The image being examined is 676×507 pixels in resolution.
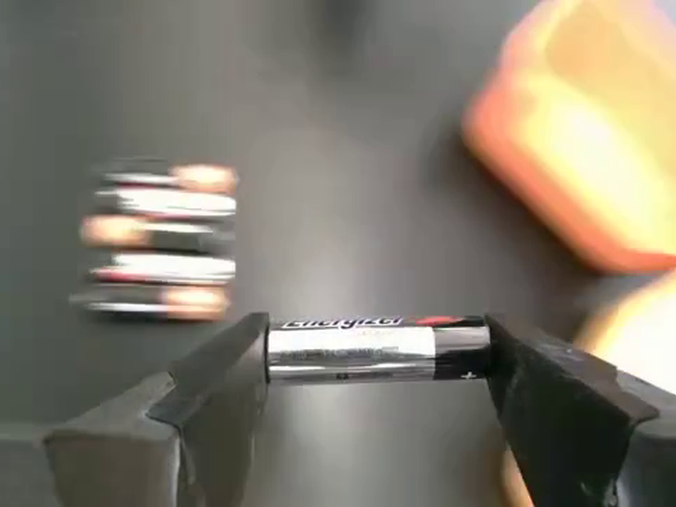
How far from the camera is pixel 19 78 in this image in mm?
214

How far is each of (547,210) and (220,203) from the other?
18.4cm

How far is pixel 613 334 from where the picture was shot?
236 mm

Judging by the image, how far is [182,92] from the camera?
239 mm

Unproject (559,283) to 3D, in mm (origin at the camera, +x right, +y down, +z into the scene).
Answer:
(133, 18, 276)

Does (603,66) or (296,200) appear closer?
(296,200)

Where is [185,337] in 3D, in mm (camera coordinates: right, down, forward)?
(-68, 37, 200)

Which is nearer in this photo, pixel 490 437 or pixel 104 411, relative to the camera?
pixel 104 411

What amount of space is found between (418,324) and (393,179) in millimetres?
165

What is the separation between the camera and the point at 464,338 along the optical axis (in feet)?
0.343

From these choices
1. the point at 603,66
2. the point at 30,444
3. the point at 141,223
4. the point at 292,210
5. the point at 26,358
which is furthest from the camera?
the point at 603,66

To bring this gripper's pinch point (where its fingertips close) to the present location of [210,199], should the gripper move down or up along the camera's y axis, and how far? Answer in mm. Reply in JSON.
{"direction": "up", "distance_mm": 46}

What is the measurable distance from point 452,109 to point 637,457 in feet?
0.874

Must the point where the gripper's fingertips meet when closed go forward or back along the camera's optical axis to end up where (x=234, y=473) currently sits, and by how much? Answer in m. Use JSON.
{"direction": "back", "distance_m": 0.028}

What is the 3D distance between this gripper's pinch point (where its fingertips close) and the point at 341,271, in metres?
0.126

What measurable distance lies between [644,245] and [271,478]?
8.51 inches

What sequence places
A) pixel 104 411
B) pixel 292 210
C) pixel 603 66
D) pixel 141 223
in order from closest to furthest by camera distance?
pixel 104 411, pixel 141 223, pixel 292 210, pixel 603 66

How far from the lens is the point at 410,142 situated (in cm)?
27.6

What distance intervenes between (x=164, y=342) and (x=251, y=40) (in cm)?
17.7

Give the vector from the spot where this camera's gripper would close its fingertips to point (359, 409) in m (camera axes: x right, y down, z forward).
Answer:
(0.002, 0.054, 0.105)

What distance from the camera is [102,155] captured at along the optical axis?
0.703ft

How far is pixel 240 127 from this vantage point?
24.3 centimetres

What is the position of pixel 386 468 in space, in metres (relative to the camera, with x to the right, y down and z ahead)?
(0.022, 0.099, 0.209)

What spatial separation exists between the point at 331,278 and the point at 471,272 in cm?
8.3

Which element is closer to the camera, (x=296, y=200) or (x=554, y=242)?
(x=296, y=200)

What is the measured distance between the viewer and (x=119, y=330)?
19.3cm

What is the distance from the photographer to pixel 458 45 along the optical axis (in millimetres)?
318
